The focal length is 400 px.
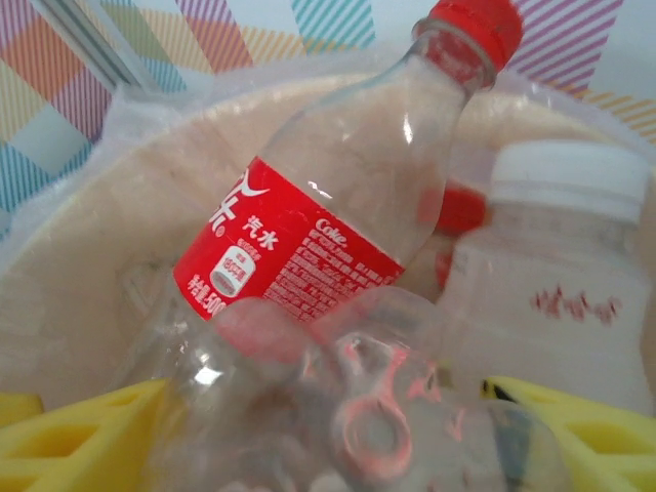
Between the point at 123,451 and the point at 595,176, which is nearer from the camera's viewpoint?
the point at 123,451

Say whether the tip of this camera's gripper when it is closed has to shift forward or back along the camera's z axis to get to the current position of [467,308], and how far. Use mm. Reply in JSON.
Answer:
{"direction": "forward", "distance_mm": 30}

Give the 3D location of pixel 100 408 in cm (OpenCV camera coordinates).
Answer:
(-4.2, 3.0, 7.5)

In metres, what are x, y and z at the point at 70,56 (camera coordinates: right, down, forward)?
(-0.401, -0.302, 0.632)

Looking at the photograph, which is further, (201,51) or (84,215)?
(201,51)

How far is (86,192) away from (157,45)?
49.7cm

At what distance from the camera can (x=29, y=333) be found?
164mm

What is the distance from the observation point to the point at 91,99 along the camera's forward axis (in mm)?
685

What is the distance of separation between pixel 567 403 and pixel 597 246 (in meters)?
0.061

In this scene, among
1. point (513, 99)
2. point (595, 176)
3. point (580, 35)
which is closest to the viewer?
point (595, 176)

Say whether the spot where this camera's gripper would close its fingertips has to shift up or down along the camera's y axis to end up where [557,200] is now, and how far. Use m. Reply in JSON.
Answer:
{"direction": "up", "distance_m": 0.050}

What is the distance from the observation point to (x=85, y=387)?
0.183 meters

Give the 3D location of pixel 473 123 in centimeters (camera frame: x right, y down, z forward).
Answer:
(5.5, -4.6, 14.8)

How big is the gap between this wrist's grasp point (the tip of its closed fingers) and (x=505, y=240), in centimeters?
7.6

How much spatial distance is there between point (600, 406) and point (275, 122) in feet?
0.481

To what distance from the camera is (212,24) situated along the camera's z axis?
460mm

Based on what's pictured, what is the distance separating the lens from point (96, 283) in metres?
0.180

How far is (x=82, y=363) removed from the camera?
7.12 inches

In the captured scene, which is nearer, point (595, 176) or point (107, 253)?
point (595, 176)

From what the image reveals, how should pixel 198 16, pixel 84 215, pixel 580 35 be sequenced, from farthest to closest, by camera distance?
pixel 198 16, pixel 580 35, pixel 84 215

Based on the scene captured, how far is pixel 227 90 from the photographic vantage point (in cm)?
18.4

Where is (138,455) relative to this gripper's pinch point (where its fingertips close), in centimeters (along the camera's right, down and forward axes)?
(-3.6, 0.4, -1.7)

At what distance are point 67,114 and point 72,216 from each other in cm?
62.3

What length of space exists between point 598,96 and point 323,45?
24.3 centimetres

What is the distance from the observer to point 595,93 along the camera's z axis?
0.958ft

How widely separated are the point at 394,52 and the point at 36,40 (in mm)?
552

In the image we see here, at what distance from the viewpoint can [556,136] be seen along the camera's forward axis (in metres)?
0.134
